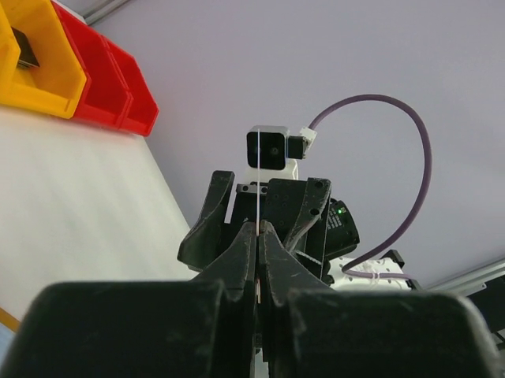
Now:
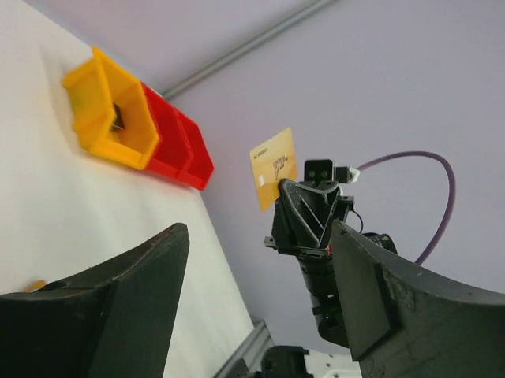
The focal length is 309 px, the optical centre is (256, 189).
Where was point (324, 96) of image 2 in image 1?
[279, 25]
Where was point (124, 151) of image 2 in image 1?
[42, 97]
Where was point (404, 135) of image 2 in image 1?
[361, 72]
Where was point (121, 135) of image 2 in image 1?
[35, 74]
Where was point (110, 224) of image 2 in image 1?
[38, 190]
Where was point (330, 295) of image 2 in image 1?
hidden
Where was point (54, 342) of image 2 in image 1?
on the gripper
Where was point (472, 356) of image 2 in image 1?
on the gripper
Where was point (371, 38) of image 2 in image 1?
out of view
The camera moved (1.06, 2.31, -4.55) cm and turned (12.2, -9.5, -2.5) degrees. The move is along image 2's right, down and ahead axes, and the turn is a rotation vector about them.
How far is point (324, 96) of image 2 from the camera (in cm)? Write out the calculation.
Match in image 1: (279, 25)
Lens distortion: small
With the camera's turn undone = (279, 25) rotated by (-12.2, 9.5, 2.5) degrees = (333, 101)
Shift in x = 333 - 324 = 9 px, too small to triangulate
Depth ~ 83.7 cm
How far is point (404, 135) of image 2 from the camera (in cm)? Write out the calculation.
Match in image 1: (361, 72)
Lens distortion: small
With the camera's turn undone = (361, 72) rotated by (-12.2, 9.5, 2.5) degrees = (418, 143)
Shift in x = 418 - 404 = 14 px
Pixels from centre = 418 - 256 = 162 px
Depth = (focal length * move right - pixels from centre * move ahead) / shift = (309 * 1.06 - 162 * (-4.55)) / 14 = (327.54 - (-737.1)) / 14 = 1064.64 / 14 = 76.0 cm
